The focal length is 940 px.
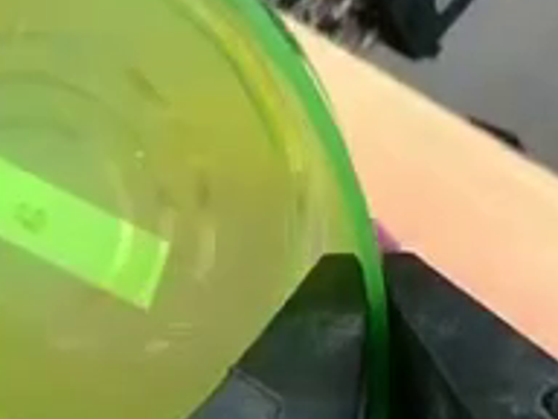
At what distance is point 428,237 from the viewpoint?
8.91 inches

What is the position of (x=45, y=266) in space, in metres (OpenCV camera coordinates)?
(-0.037, 0.009, 0.150)

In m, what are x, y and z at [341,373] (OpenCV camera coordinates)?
(0.005, 0.013, 0.076)

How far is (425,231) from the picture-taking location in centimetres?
22.8

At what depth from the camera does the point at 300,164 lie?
0.126 metres

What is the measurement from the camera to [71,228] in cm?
14.8

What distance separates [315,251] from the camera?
12.9cm

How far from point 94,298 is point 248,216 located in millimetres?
31

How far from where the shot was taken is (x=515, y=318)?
0.207 m

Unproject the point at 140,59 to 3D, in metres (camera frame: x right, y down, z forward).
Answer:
(-0.020, -0.022, 0.135)

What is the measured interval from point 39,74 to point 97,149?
0.014 m

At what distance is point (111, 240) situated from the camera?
0.481 ft

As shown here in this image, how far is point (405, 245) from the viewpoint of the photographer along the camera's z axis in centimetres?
22.9

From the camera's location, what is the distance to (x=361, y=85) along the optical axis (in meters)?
0.258

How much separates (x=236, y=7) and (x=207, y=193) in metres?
0.035
